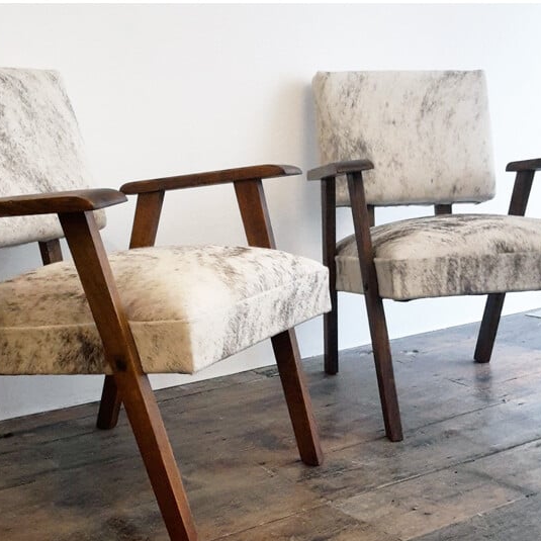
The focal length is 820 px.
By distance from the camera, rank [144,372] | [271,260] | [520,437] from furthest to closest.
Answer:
[520,437]
[271,260]
[144,372]

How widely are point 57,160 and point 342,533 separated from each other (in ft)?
3.44

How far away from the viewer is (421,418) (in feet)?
6.95

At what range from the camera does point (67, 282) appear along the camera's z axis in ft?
4.96

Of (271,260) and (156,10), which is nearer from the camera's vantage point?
(271,260)

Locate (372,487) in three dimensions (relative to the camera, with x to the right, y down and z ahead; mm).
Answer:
(208, 443, 1665)

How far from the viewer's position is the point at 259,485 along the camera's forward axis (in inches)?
66.7

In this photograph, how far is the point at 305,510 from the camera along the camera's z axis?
156 centimetres

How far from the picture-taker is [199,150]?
2.57 metres

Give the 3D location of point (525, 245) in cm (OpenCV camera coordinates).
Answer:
(59, -6, 191)

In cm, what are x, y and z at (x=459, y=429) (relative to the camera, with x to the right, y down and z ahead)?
(47, 39, 202)

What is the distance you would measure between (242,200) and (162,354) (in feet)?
1.97

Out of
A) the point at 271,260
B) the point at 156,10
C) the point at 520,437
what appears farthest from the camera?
the point at 156,10

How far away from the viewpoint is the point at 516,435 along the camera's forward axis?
1963 millimetres

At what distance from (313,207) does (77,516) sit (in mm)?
1553

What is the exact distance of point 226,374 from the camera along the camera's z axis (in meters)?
2.63

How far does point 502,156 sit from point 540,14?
611mm

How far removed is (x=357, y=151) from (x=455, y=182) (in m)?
0.32

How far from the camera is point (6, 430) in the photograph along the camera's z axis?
212 cm

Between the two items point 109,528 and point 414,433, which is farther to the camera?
point 414,433

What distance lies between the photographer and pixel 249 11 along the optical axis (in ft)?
8.65

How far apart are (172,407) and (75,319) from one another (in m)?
0.94
